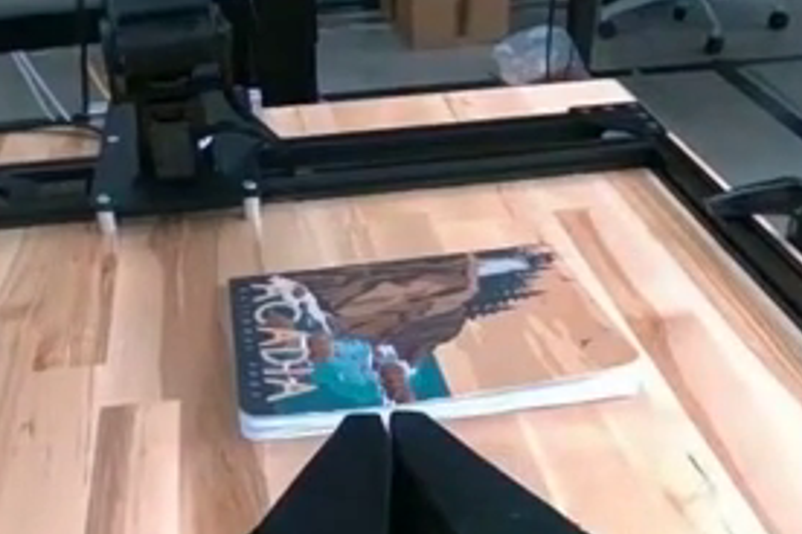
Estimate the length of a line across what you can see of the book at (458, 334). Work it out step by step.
Actual size ~ 21.4 cm
Opposite edges: (236, 360), (605, 318)
Size in the image = sqrt((605 - 236)**2 + (360 - 318)**2) = 371 px
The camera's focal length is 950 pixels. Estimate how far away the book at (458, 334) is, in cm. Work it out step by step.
Distance from the camera = focal length * actual size / size in the image = 950 * 21.4 / 371 = 54.8 cm
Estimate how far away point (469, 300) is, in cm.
57.4
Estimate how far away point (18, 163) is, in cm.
73.7
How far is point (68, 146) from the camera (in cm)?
78.9
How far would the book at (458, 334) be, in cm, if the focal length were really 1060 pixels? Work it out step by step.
Distance from the camera = focal length * actual size / size in the image = 1060 * 21.4 / 371 = 61.1 cm
